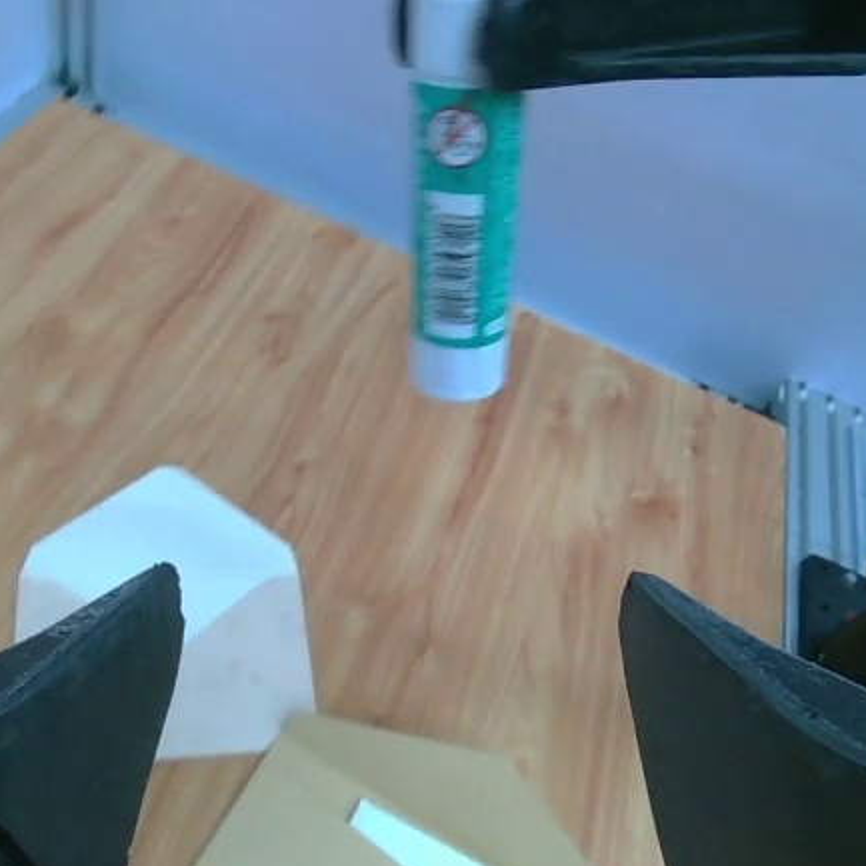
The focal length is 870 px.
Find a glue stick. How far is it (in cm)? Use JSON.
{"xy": [465, 117], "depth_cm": 13.9}
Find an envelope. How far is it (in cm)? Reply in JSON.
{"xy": [389, 853], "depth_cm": 46.0}
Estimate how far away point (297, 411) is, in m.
0.62
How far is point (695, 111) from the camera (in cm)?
67.4
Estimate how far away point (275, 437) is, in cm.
60.0
